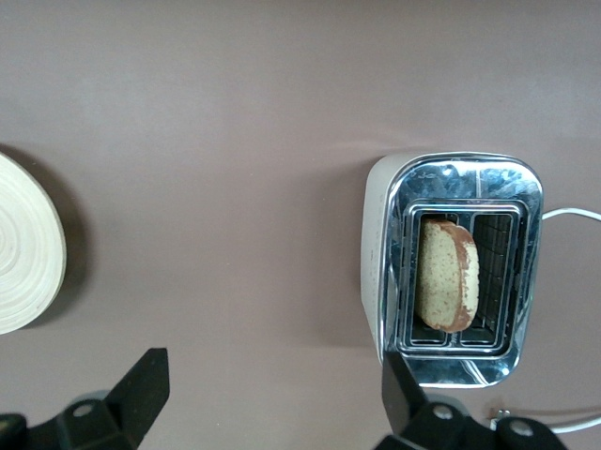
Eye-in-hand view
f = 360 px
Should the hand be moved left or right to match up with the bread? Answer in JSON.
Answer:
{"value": "right"}
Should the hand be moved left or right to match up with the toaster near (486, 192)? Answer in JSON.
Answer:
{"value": "right"}
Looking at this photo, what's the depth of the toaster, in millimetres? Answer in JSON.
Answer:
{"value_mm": 342}
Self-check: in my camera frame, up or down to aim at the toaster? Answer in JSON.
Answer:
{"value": "up"}
